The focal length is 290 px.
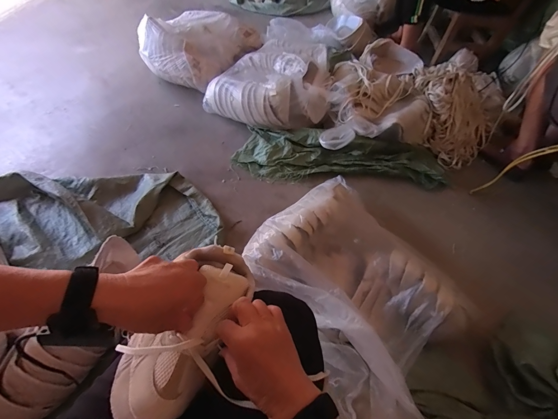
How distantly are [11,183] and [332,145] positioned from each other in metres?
1.04

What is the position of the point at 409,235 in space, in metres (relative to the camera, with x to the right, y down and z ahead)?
(0.433, 0.086, 0.943)

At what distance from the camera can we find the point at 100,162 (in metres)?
1.05

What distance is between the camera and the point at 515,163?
901 mm

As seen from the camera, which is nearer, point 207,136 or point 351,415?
point 351,415

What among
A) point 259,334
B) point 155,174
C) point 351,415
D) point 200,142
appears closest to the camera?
point 259,334

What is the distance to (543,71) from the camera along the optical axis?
2.975ft

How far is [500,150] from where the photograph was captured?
3.729 ft

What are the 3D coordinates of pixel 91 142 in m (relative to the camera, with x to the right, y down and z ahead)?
(-0.720, -0.258, 1.095)

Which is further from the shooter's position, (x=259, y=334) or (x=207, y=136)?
(x=207, y=136)

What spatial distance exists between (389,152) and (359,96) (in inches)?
9.28

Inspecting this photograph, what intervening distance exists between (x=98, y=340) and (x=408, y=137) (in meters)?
1.09

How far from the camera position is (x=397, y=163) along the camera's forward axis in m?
1.08

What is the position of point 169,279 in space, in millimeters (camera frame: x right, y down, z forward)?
(-121, 77, 315)

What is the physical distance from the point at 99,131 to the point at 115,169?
0.22m

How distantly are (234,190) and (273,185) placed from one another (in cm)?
14.2

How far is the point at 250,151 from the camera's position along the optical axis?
1088 millimetres

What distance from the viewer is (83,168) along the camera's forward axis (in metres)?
1.03

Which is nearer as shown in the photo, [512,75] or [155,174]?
[155,174]

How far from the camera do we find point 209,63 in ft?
3.90

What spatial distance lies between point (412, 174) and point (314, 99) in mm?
473

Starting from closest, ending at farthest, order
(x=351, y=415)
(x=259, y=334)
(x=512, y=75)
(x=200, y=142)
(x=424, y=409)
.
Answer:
1. (x=259, y=334)
2. (x=351, y=415)
3. (x=424, y=409)
4. (x=200, y=142)
5. (x=512, y=75)

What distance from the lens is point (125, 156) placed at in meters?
1.07
